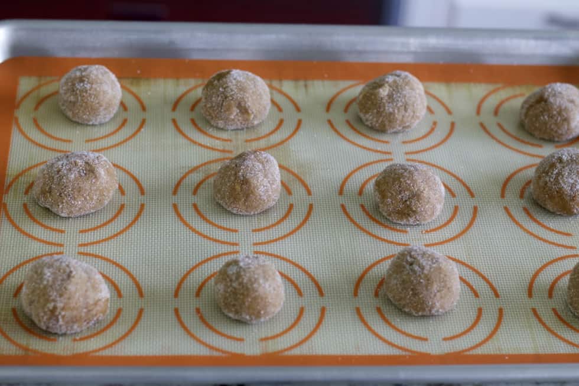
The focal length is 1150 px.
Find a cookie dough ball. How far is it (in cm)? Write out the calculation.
Pixel: (64, 295)
Endpoints: (22, 285), (107, 305)
Size in the image = √((107 - 22)² + (305 - 285)²) = 87 px
True size ≈ 4.3 cm
Distance = focal length · true size / size in the image = 1150 · 4.3 / 87 = 56.8 cm
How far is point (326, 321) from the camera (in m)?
0.583
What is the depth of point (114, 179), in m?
0.628
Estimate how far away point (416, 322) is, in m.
0.586
